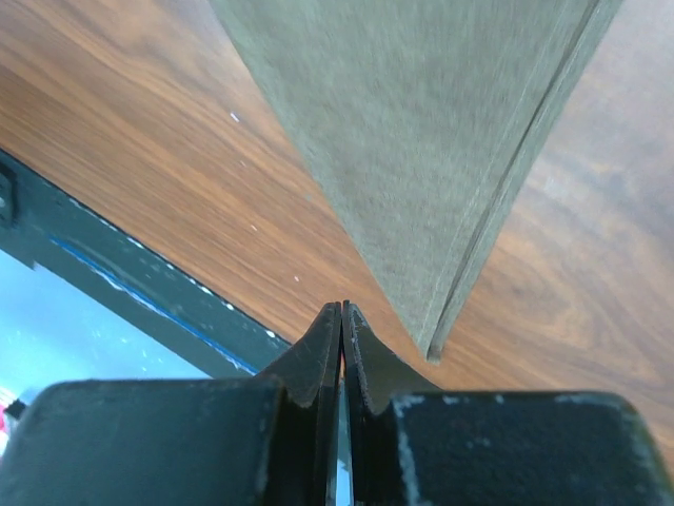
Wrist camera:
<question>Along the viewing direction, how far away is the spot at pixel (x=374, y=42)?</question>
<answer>Close to 20.1 centimetres.</answer>
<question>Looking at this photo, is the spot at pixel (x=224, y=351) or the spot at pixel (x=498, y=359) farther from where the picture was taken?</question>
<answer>That would be the spot at pixel (x=224, y=351).</answer>
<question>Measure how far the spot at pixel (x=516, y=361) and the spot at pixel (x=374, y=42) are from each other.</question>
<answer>Close to 22.4 centimetres.</answer>
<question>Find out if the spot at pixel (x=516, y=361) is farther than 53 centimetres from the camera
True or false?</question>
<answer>False.</answer>
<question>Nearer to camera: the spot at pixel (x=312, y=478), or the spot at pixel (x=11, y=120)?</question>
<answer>It's the spot at pixel (x=312, y=478).</answer>
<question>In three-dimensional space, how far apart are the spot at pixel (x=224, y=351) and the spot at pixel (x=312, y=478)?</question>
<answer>Somewhere around 35.3 centimetres.</answer>
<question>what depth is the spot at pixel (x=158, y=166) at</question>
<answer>29.3 centimetres, roughly.</answer>
